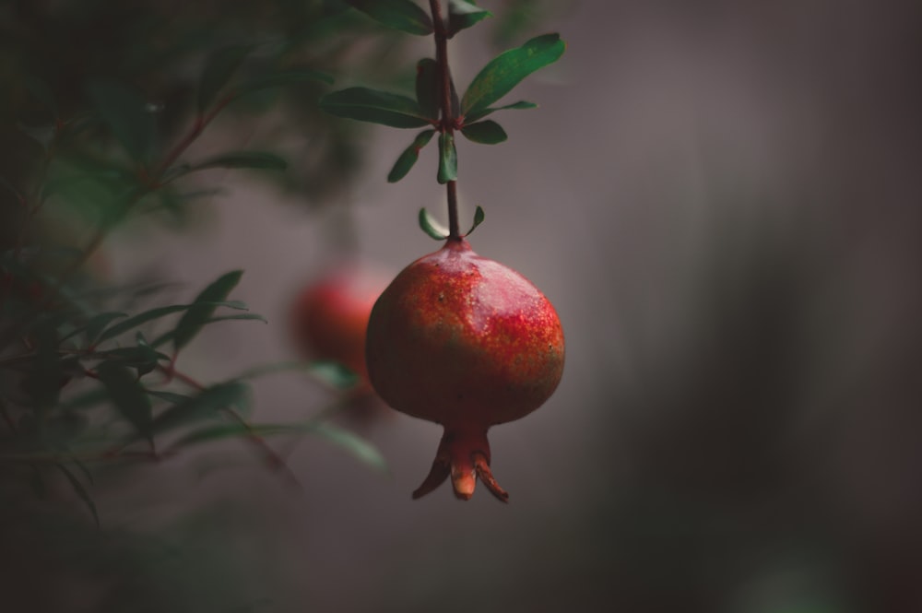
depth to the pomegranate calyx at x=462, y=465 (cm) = 44
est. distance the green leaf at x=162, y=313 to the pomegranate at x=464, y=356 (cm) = 12
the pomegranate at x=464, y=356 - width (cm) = 7
